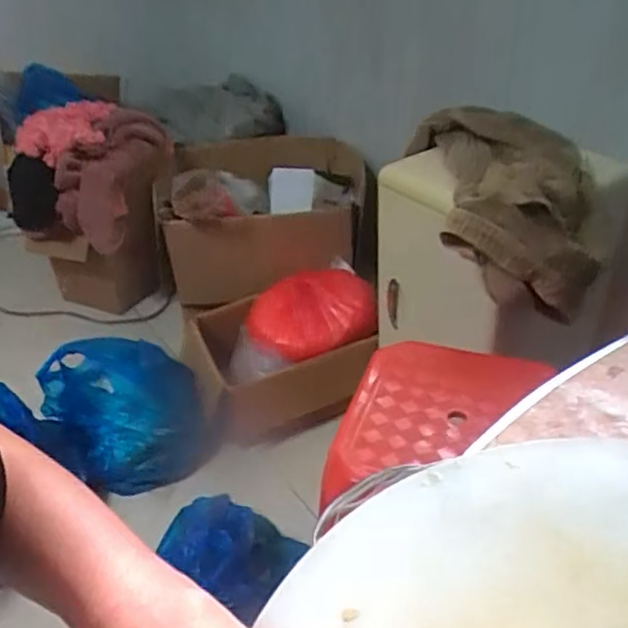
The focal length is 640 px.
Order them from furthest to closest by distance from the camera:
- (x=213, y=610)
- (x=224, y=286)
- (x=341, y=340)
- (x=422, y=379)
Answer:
(x=224, y=286) > (x=341, y=340) > (x=422, y=379) > (x=213, y=610)

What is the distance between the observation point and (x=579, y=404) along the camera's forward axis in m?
0.474

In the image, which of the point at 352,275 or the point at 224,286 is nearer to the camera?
the point at 352,275

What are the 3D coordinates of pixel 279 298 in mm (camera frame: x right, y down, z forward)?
(-77, -35, 1422)

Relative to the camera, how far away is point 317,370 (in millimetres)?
1339

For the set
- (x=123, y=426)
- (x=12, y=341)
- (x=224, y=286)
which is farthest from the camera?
(x=12, y=341)

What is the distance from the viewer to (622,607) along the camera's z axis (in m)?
0.321

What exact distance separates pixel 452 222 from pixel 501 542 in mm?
603

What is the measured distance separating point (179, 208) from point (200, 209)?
0.171ft

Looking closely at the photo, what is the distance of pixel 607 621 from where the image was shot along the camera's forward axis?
0.316 metres

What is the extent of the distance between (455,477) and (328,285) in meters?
1.059

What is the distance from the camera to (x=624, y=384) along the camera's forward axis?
0.485 m

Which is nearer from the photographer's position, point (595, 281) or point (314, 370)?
point (595, 281)

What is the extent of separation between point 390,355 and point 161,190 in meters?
0.779

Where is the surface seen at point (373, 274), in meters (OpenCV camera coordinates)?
(0.133, -0.089, 1.433)

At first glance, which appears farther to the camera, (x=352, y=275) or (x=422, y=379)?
(x=352, y=275)

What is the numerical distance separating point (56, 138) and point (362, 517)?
58.35 inches

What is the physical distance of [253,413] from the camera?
1423 mm

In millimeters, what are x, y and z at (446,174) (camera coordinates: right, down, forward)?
(222, -232, 1068)

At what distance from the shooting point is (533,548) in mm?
353

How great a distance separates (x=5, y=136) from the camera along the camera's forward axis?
1.830 m

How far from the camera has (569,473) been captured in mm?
392

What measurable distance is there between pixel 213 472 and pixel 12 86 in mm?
1159
